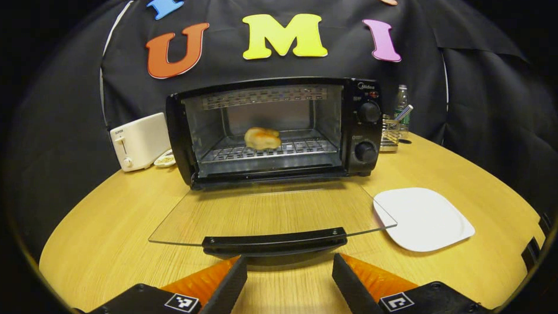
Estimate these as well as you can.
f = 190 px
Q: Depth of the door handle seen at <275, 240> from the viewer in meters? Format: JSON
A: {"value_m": 0.143}
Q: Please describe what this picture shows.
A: A wrist or hand-held camera view shows a black toaster oven with its glass door open on a wooden table, with a bread-like item inside, white objects on either side, and colourful letters on a dark cloth behind.
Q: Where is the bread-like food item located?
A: It is on the rack inside the open oven.
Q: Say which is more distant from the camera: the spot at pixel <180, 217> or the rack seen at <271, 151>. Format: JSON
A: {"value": "rack seen at <271, 151>"}
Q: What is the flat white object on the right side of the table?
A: A white plate
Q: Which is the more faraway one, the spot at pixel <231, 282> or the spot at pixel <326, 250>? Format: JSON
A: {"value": "spot at pixel <326, 250>"}
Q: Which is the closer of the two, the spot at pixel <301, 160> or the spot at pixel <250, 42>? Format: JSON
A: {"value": "spot at pixel <301, 160>"}
